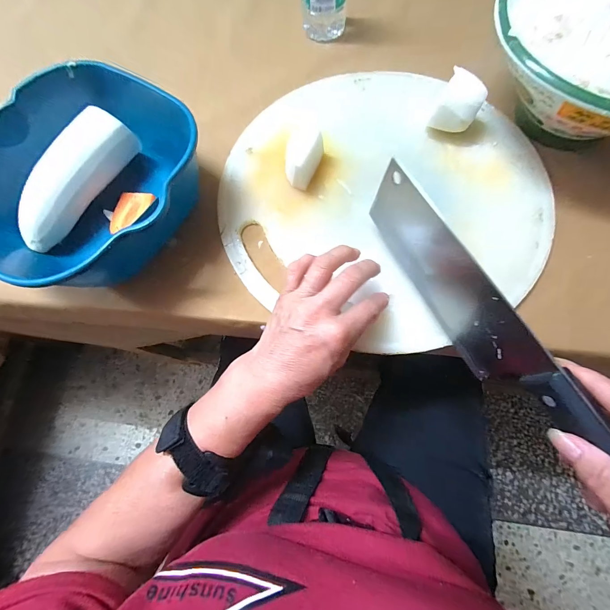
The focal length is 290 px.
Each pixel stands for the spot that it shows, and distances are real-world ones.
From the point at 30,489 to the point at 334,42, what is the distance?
54.90 inches

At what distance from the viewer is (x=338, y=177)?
33.1 cm

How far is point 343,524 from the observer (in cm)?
24.1

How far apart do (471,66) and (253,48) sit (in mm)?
292

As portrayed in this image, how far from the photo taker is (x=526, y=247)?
0.961 feet

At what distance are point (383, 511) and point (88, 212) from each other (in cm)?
43.7

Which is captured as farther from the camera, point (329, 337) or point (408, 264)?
point (408, 264)

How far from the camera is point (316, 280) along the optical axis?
224 millimetres

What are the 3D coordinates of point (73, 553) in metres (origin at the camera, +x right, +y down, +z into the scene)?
(-0.159, 0.171, 0.202)

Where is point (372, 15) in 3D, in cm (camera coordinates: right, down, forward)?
(9.8, -42.2, 42.9)

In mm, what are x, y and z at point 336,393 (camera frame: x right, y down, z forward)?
(103, 284, 948)

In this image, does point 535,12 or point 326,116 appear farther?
point 326,116

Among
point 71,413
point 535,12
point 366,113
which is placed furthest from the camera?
point 71,413

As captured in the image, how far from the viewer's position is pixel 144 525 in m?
0.215

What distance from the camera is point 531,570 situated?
79.8cm

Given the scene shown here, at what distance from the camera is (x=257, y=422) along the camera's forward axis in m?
0.226

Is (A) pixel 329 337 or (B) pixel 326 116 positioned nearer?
(A) pixel 329 337

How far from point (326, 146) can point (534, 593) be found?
1.198m

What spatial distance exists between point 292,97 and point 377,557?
473mm

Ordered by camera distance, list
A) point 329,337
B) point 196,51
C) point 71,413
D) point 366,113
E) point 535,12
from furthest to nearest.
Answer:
point 71,413 > point 196,51 > point 366,113 > point 535,12 > point 329,337

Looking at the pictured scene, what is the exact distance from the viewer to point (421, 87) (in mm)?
351

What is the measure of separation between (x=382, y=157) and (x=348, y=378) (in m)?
0.742

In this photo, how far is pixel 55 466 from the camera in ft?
3.110
